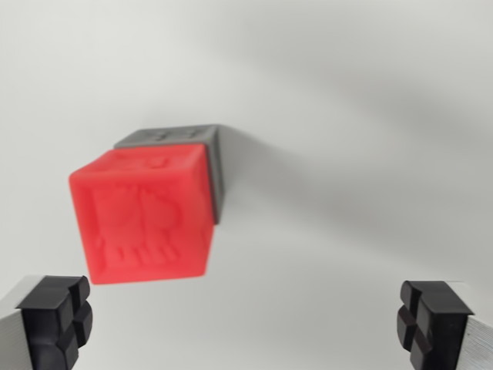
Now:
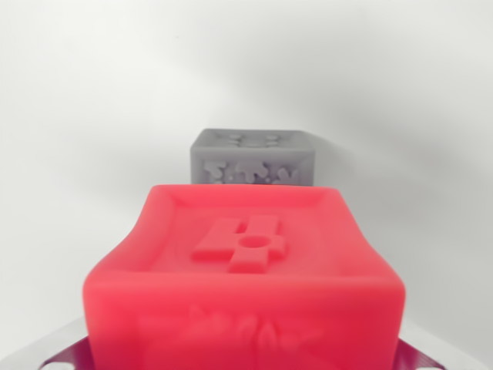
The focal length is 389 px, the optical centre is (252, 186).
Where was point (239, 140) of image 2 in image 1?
[163, 136]
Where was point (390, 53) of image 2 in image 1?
[278, 55]
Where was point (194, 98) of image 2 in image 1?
[128, 106]
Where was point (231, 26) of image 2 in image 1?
[149, 46]
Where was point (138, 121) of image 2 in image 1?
[86, 128]
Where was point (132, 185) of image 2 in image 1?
hidden
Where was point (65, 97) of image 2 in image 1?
[26, 115]
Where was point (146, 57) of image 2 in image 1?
[86, 77]
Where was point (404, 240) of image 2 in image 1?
[315, 205]
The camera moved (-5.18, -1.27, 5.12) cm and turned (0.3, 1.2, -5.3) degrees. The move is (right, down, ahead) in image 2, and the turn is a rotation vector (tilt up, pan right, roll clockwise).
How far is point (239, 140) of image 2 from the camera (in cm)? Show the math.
Match in image 1: (163, 136)
Lens distortion: small
With the camera's turn undone = (163, 136) rotated by (-0.3, -1.2, 5.3) degrees = (159, 129)
Parallax in x = 159 - 239 = -80 px
Pixels from centre = 159 - 252 = -93 px
Depth = (focal length · move right - pixels from centre · move ahead) / parallax = (389 · (-5.18) - (-93) · 5.12) / (-80) = (-2015.02 - (-476.16)) / (-80) = -1538.86 / (-80) = 19.2 cm
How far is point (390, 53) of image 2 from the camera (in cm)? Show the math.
Match in image 1: (278, 55)
Lens distortion: small
With the camera's turn undone = (278, 55) rotated by (-0.3, -1.2, 5.3) degrees = (282, 60)
Parallax in x = 282 - 390 = -108 px
Pixels from centre = 282 - 252 = 30 px
Depth = (focal length · move right - pixels from centre · move ahead) / parallax = (389 · (-5.18) - 30 · 5.12) / (-108) = (-2015.02 - 153.6) / (-108) = -2168.62 / (-108) = 20.1 cm
